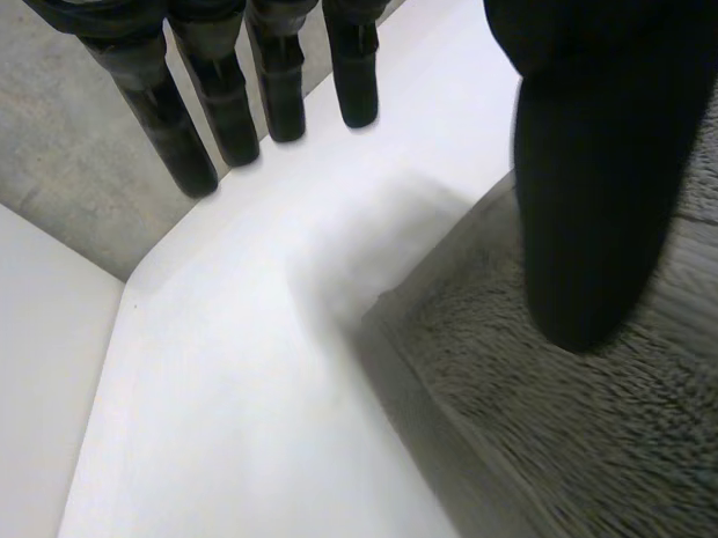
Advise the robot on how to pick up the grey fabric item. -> Pinch the fabric near its corner between the thumb and fingers, then lift it gently.
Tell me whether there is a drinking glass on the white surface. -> No, there is no drinking glass on the white surface.
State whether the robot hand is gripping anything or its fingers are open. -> The robot hand's fingers are open, with nothing gripped between them and the thumb.
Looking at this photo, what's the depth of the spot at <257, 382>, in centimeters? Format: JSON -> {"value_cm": 23.5}
